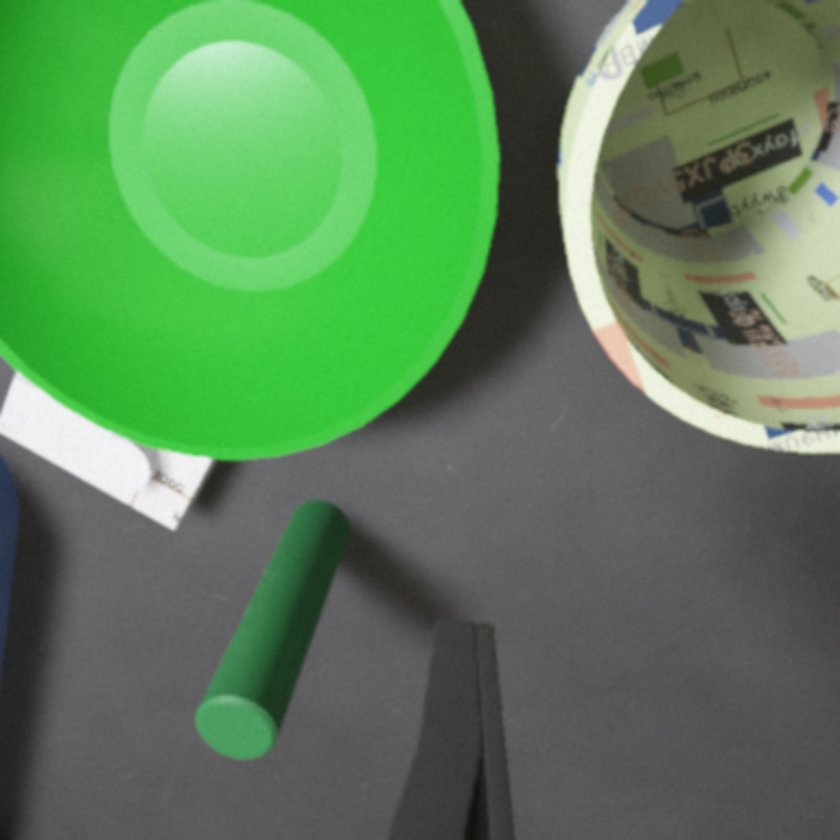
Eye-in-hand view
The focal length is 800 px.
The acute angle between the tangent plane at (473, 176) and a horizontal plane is 69 degrees.
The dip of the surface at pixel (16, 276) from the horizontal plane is 64 degrees.
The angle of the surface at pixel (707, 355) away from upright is 1 degree.
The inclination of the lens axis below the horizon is 64 degrees.
